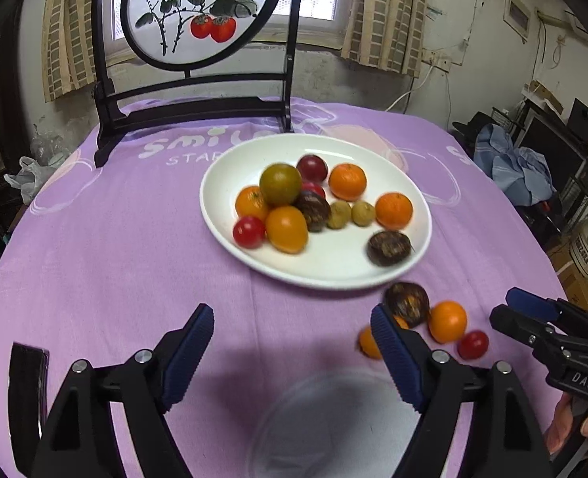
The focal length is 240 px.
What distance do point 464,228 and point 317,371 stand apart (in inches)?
10.71

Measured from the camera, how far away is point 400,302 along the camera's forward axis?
18.2 cm

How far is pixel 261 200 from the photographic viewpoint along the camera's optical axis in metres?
0.220

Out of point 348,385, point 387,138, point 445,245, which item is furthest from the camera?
point 387,138

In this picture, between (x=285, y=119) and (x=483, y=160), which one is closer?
(x=285, y=119)

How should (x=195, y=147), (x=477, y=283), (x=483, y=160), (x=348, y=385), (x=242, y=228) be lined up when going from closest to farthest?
(x=348, y=385)
(x=242, y=228)
(x=477, y=283)
(x=195, y=147)
(x=483, y=160)

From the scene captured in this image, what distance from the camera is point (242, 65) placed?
2.570 ft

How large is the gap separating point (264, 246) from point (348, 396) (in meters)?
0.147

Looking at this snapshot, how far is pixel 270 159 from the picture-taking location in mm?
316

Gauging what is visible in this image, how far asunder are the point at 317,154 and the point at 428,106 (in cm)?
105.0

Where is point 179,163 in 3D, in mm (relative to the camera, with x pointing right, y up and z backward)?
(-160, 107, -304)

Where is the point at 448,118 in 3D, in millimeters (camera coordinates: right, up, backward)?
(835, 656, -1003)

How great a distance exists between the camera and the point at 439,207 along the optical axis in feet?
0.978

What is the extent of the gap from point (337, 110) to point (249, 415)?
0.536m

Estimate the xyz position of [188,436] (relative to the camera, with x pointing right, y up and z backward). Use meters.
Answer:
(-0.073, -0.136, -0.115)

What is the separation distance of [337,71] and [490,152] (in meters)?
0.758

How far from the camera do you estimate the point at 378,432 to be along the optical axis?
0.421 ft

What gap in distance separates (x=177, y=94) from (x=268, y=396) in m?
1.099

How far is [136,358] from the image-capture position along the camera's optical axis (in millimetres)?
66

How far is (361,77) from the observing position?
2.846ft

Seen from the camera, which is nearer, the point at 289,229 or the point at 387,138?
the point at 289,229

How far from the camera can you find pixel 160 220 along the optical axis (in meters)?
0.239
